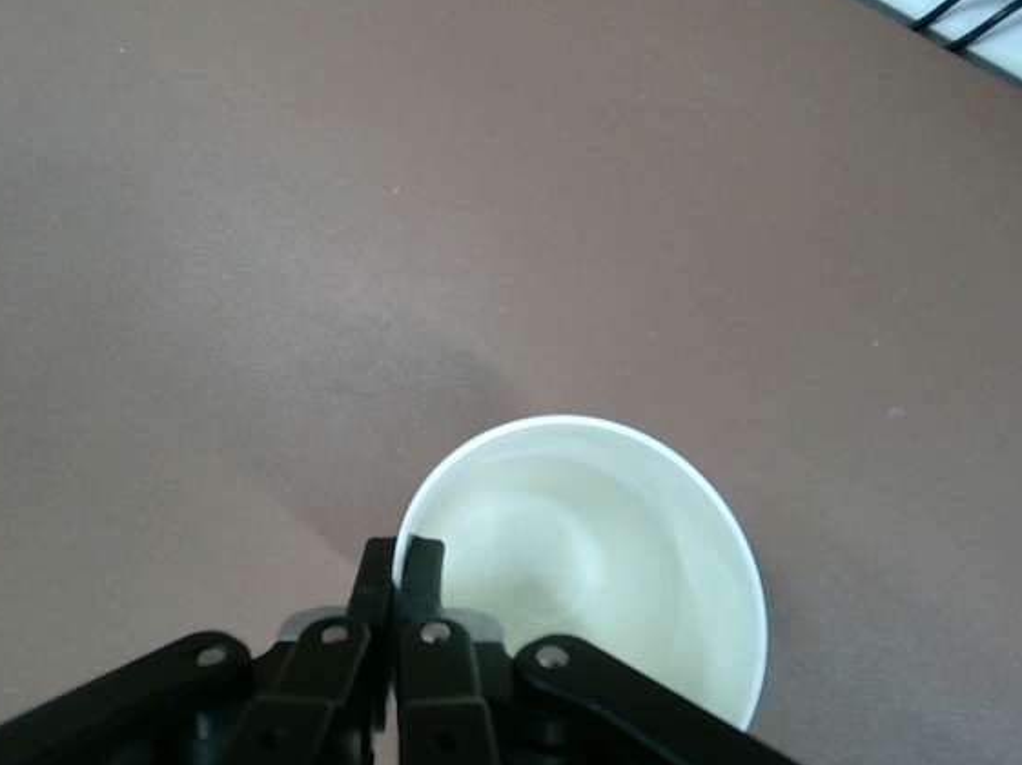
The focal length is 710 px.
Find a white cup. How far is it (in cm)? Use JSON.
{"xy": [580, 530], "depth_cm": 20.3}
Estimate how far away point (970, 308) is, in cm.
22.3
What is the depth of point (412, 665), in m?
0.109
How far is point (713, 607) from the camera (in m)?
0.158
